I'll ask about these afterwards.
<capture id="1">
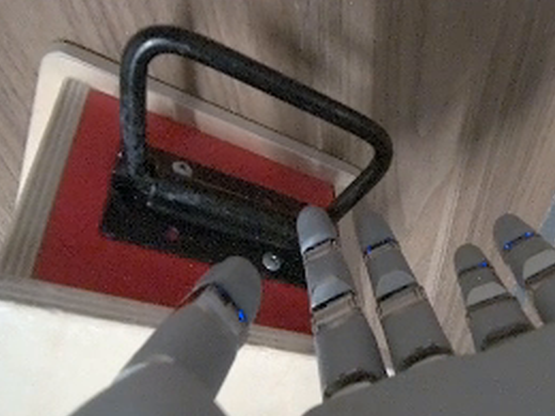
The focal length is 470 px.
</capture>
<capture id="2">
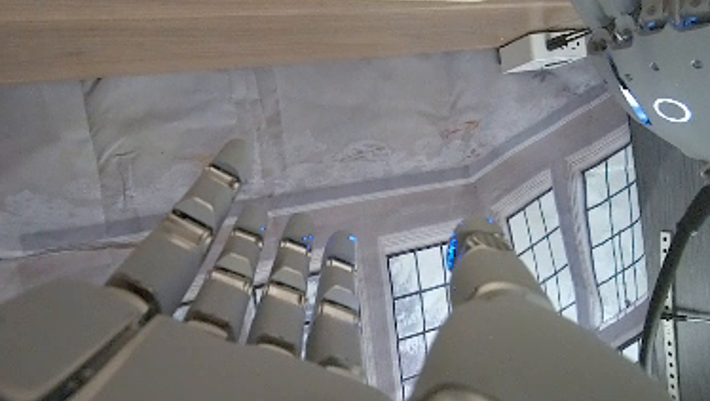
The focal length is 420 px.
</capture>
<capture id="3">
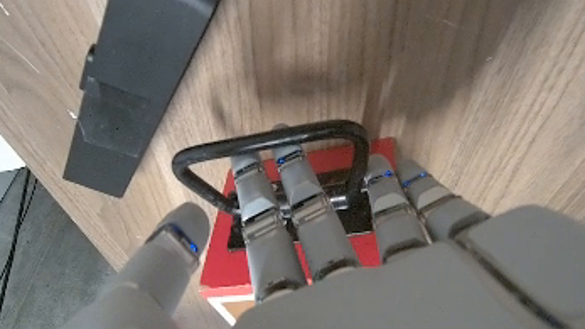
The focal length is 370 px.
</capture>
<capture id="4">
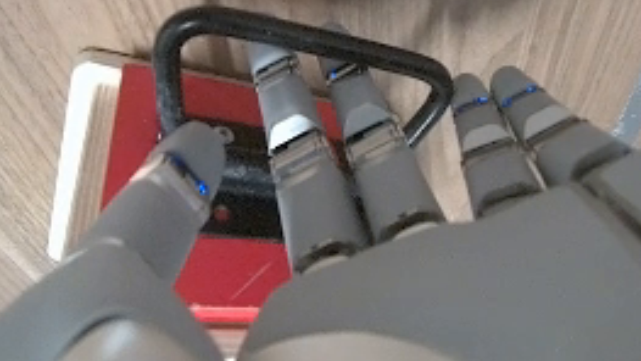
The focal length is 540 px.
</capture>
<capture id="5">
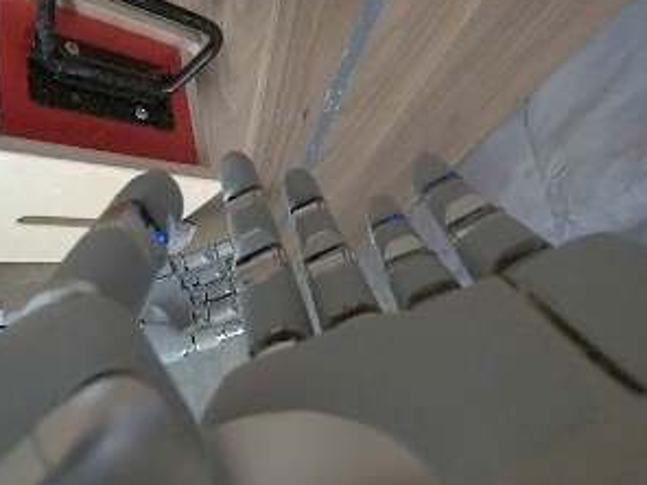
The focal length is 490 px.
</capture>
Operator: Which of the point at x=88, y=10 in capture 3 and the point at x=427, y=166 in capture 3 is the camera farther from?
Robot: the point at x=427, y=166 in capture 3
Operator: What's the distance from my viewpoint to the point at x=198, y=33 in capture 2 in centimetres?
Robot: 48.8 centimetres
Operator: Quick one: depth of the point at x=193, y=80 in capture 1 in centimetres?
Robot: 22.1 centimetres
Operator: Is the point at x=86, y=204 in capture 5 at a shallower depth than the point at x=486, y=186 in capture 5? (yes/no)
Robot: yes
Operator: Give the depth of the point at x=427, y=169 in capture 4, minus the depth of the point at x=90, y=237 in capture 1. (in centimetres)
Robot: 14.1 centimetres
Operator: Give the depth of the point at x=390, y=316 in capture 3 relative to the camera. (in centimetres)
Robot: 6.6 centimetres
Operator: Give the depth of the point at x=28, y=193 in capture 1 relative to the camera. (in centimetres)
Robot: 17.1 centimetres
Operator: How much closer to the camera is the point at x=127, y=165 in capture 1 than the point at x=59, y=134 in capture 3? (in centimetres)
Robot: 7.9 centimetres
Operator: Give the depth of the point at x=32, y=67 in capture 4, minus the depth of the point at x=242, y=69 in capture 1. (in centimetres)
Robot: 5.6 centimetres
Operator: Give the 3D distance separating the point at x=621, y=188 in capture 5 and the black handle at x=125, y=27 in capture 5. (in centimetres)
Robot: 47.1 centimetres
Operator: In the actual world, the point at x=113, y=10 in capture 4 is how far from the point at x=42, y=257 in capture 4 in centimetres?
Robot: 18.3 centimetres
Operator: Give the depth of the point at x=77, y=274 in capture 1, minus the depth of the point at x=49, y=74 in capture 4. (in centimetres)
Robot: -6.1 centimetres
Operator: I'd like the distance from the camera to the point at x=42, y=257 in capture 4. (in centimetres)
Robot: 33.3 centimetres
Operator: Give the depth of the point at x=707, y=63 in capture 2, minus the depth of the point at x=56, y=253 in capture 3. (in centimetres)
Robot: -91.8 centimetres
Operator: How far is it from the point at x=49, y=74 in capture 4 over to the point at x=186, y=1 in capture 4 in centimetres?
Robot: 6.6 centimetres
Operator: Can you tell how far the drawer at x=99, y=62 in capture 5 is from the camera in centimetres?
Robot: 26.7 centimetres
